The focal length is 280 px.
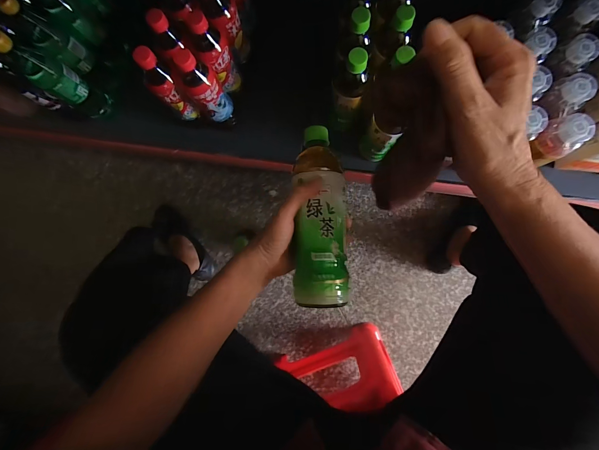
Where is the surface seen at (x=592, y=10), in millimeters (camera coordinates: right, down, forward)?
(489, -357, 475)

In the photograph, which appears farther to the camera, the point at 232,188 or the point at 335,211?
the point at 232,188

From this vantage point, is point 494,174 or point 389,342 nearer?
point 494,174

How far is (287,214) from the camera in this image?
1.024 feet

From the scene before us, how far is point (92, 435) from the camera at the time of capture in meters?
0.229

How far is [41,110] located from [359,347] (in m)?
1.046

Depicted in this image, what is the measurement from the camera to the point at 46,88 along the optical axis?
62.4 centimetres

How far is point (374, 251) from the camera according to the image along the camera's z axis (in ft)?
2.532

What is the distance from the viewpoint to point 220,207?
825 mm

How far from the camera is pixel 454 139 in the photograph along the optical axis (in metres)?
0.207

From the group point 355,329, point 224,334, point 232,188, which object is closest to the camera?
point 224,334

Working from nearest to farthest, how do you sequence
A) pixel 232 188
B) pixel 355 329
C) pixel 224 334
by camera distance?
pixel 224 334 < pixel 355 329 < pixel 232 188

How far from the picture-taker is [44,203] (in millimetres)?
952

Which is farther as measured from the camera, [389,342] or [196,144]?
[196,144]

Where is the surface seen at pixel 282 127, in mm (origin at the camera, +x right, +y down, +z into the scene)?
(-45, -262, 757)

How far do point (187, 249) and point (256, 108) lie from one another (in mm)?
403

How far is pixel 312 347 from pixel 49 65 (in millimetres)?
877

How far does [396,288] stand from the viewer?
761 mm

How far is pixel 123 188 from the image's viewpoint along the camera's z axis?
889 mm

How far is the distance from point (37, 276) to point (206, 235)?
0.517m

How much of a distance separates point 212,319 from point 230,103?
19.04 inches

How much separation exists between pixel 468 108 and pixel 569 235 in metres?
0.121

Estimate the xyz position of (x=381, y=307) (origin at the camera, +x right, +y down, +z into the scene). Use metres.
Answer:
(0.217, 0.219, 0.757)
